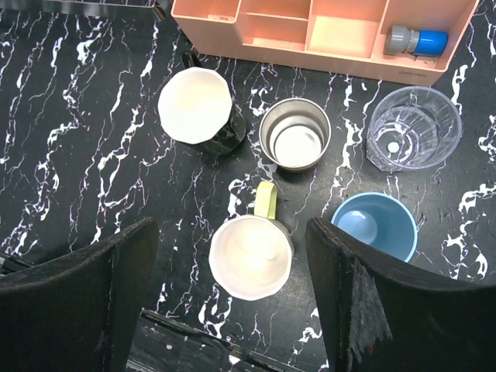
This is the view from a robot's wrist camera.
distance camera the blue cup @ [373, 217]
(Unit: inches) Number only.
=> 14.8
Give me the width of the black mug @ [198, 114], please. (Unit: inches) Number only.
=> 4.3
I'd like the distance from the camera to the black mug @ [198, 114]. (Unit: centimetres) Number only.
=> 32.6
